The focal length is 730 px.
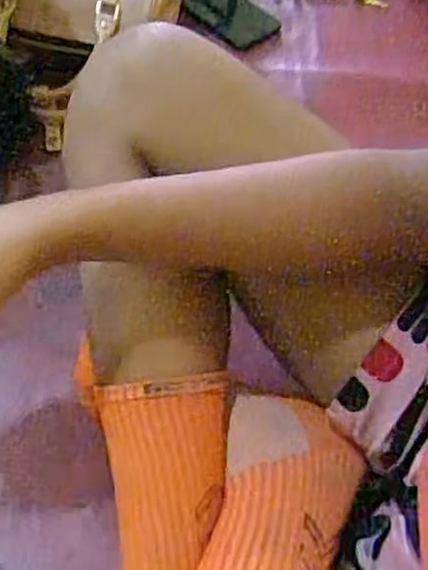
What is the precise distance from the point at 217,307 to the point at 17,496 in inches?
9.16

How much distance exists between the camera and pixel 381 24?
39.69 inches

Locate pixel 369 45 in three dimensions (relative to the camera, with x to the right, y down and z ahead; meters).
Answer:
(0.213, -0.329, 0.988)

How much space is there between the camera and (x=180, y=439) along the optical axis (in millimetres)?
504

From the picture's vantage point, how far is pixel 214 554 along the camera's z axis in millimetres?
474

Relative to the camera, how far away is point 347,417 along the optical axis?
0.51 meters

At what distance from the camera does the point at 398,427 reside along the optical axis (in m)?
0.50

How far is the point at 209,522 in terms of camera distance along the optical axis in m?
0.48

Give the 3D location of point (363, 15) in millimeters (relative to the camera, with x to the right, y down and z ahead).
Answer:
(211, -380, 1011)

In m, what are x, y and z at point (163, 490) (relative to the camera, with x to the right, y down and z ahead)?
(-0.034, 0.136, 0.498)

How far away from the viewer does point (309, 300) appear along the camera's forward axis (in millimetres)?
487

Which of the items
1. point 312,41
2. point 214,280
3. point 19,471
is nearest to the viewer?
point 214,280

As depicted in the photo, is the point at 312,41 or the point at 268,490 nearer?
the point at 268,490

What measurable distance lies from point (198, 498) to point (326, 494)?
0.280 ft

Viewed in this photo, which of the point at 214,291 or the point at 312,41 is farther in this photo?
the point at 312,41

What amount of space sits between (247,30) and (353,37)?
16.4 centimetres

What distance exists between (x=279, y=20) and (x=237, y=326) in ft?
1.99

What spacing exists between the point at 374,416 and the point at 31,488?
0.27 metres

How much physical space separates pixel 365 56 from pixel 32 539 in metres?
0.73

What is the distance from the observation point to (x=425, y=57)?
3.221ft

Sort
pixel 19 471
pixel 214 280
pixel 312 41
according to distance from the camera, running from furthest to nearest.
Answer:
pixel 312 41, pixel 19 471, pixel 214 280

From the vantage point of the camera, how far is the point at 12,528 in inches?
22.12
